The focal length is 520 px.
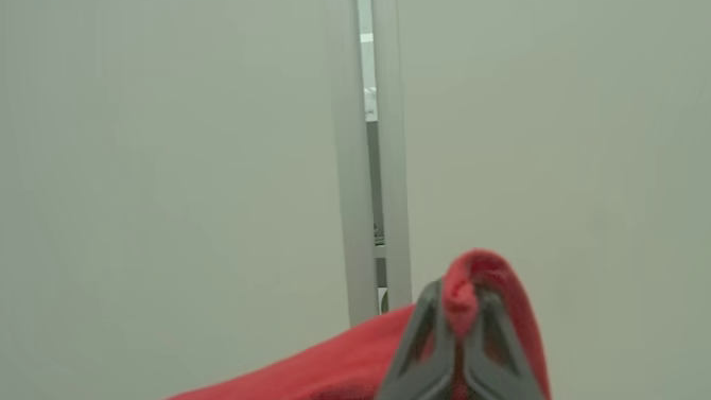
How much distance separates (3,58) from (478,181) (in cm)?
70.6

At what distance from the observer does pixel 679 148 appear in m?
0.56

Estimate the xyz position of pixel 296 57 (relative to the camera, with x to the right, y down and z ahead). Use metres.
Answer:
(-0.072, -0.180, 0.713)

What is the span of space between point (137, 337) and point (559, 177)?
61.9 centimetres

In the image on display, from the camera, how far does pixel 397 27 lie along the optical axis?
0.68 metres

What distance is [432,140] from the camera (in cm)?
65.5

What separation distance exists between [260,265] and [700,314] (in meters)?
0.55

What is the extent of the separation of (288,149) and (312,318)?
225mm

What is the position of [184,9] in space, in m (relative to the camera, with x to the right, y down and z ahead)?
(-0.223, -0.251, 0.765)

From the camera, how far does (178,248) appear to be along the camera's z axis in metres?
0.76

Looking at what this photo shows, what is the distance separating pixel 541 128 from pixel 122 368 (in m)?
0.67

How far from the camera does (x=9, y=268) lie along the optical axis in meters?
0.85

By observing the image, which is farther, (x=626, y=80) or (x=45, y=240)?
(x=45, y=240)

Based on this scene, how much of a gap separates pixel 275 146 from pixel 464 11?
0.29 meters

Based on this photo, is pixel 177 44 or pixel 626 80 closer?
pixel 626 80

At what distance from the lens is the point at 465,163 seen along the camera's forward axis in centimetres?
64.1

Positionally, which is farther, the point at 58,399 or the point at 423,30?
the point at 58,399

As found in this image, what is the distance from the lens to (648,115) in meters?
0.57

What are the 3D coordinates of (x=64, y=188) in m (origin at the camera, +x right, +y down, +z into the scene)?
(-0.410, -0.013, 0.820)

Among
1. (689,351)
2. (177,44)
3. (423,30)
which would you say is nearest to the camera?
(689,351)

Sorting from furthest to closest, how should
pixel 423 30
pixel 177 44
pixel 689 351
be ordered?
pixel 177 44
pixel 423 30
pixel 689 351

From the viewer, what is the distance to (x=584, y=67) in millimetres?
600

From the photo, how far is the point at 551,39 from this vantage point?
2.015ft
